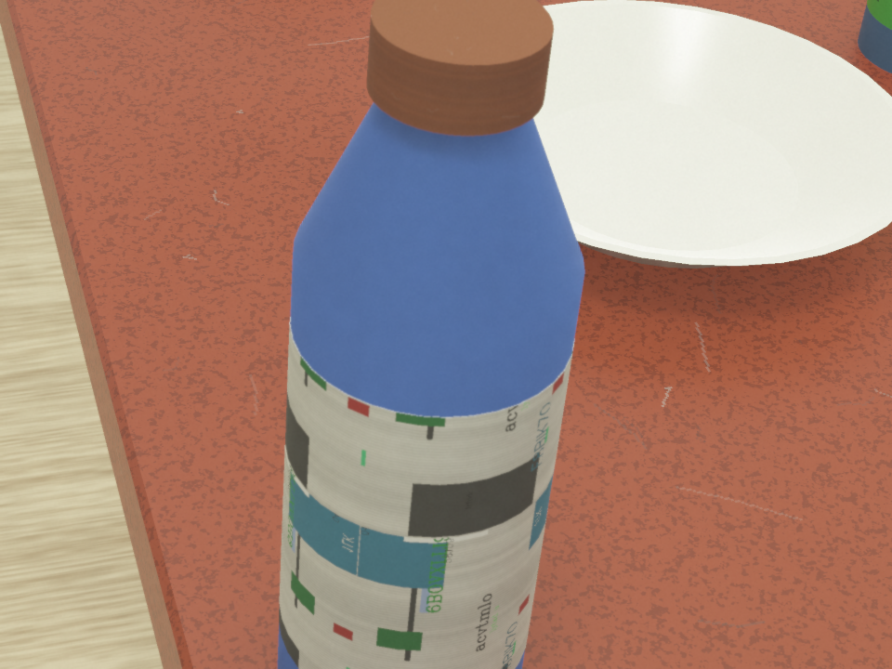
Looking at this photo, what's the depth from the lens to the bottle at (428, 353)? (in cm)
30.7 centimeters

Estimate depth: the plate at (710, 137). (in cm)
56.9 centimeters

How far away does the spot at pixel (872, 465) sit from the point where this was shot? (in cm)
45.8 centimeters

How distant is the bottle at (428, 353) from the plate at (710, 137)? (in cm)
28.3 centimeters

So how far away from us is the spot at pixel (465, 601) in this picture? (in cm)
34.6 centimeters

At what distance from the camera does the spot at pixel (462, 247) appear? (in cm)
30.2 centimeters

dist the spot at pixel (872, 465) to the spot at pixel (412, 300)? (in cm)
19.4 centimeters

